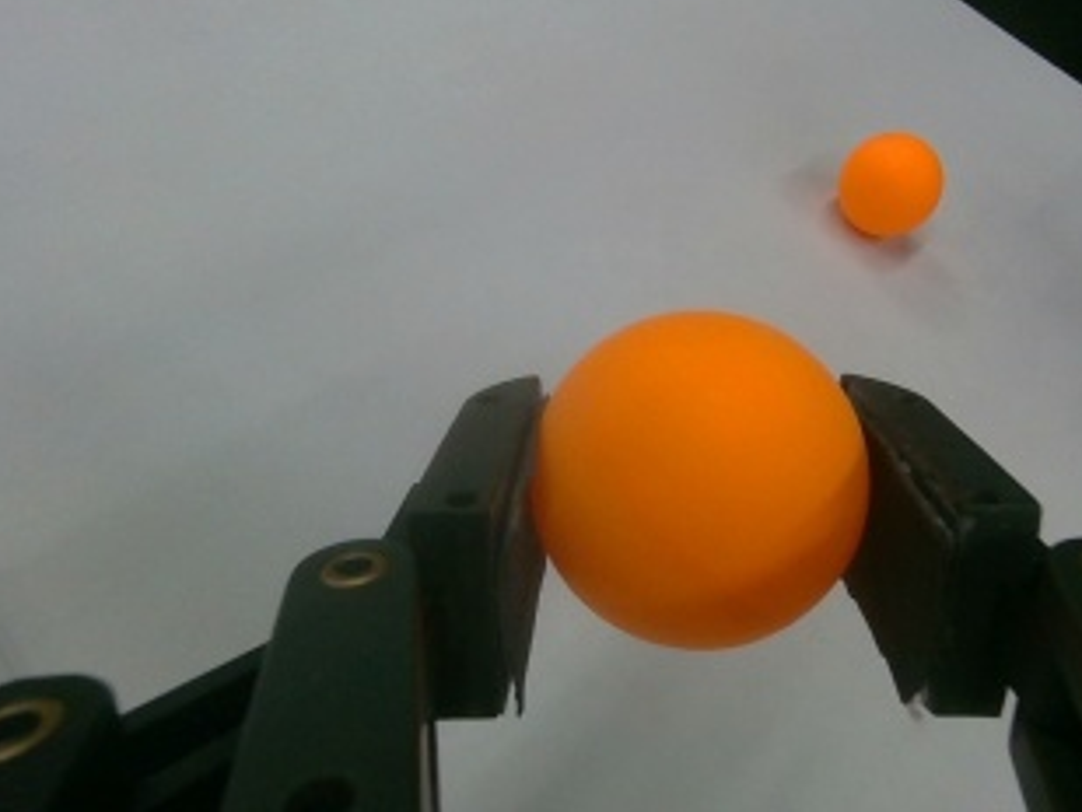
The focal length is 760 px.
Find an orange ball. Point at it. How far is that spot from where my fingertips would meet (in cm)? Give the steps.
Where the fingertips would meet: pixel (681, 442), depth ≈ 11.4 cm
Orange ball: pixel (891, 180), depth ≈ 28.6 cm
Ahead = object depth - fingertip depth = 28.6 - 11.4 = 17.2 cm
Right of the fingertips ≈ 9.4 cm
Down from the fingertips ≈ -8.7 cm
Distance = √(ahead² + right² + down²) = √(17.2² + 9.4² + (-8.7)²) = 21.4 cm
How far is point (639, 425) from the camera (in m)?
0.071
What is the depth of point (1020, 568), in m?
0.063
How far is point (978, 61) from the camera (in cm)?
43.8
